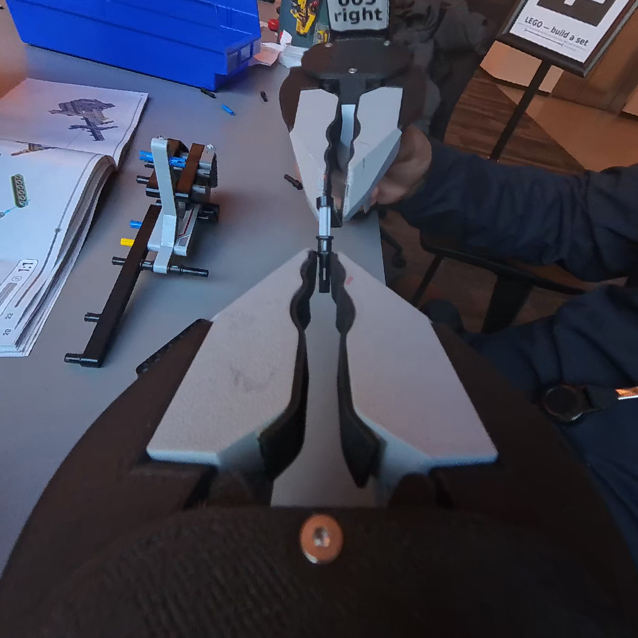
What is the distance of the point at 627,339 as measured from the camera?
0.288 meters

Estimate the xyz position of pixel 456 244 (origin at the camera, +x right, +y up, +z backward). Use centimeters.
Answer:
(18.4, 10.0, -46.6)

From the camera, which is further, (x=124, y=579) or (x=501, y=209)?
(x=501, y=209)

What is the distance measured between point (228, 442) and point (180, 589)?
0.023 meters

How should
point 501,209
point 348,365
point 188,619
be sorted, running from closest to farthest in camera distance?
point 188,619
point 348,365
point 501,209

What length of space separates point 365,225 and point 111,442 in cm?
29.8

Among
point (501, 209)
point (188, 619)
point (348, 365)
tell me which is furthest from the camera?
point (501, 209)

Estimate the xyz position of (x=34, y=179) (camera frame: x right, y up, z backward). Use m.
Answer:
(-0.196, 0.097, -0.244)

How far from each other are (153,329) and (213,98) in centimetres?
40.7

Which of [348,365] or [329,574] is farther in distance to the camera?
[348,365]

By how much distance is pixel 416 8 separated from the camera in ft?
3.159

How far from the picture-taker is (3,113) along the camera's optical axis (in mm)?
331

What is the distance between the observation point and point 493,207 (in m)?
0.361

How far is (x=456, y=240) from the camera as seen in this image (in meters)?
0.468

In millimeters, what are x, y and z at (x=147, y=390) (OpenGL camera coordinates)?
(-36, -15, -79)

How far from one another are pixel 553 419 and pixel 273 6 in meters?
1.474

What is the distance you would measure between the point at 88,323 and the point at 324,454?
149 millimetres

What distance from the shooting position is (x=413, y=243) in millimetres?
1702

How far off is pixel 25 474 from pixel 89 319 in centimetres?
7.6

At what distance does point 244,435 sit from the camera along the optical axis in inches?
2.74

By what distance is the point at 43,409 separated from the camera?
0.171 m

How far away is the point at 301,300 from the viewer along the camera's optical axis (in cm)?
10.6

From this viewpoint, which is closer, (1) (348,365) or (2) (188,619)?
(2) (188,619)
